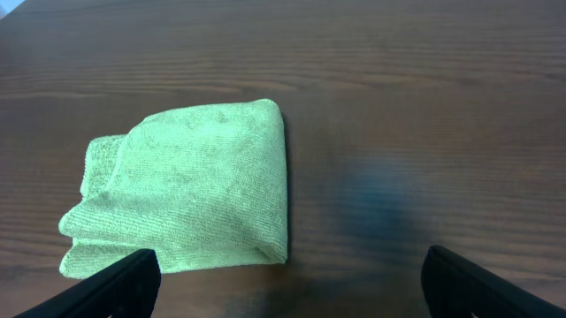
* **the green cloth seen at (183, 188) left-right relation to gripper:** Left.
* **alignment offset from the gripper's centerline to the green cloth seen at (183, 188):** Left by 2.7 inches and down by 1.2 inches.
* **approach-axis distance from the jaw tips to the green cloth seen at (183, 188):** 3.6 inches.
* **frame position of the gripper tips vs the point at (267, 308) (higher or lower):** Higher.
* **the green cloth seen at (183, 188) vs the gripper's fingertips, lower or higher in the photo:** Higher.
